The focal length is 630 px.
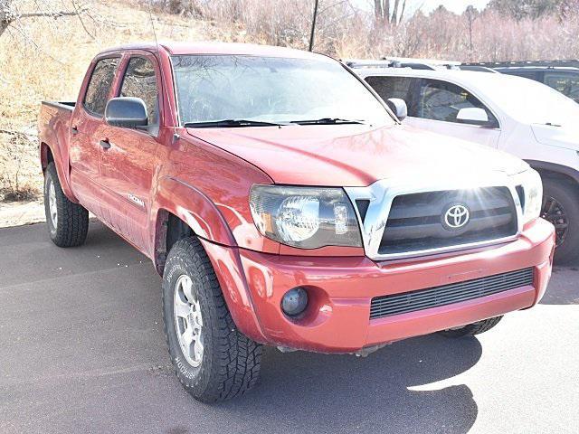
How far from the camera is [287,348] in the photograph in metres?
2.80

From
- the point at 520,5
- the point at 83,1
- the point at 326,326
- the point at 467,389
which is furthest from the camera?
the point at 520,5

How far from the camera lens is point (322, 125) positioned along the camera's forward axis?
379 cm

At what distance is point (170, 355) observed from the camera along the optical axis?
339 cm

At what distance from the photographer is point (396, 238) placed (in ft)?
9.07

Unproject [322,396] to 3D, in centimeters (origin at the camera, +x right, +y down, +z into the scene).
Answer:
(17, 92, 325)

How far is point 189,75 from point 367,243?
69.9 inches

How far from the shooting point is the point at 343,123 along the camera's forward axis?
3.91 m

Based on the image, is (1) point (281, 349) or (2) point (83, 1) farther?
(2) point (83, 1)

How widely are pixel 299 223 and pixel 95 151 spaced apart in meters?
2.40

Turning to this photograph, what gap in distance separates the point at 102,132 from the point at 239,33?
17403 mm

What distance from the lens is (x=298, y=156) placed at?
9.81 ft

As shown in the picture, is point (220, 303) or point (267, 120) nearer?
point (220, 303)

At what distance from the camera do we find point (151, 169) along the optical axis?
3604 mm

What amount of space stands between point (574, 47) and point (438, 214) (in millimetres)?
21637

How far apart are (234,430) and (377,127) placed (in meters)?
2.01

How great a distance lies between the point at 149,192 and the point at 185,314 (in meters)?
0.77

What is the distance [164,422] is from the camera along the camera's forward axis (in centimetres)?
298

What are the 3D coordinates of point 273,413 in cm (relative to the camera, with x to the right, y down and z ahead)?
(-8, 96, 307)

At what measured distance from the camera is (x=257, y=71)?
13.3 ft

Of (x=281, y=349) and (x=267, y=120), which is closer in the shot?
(x=281, y=349)

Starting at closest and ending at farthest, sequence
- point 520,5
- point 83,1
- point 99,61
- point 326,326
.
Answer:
point 326,326 < point 99,61 < point 83,1 < point 520,5

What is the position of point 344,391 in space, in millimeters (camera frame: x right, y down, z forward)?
(285, 912, 3297)
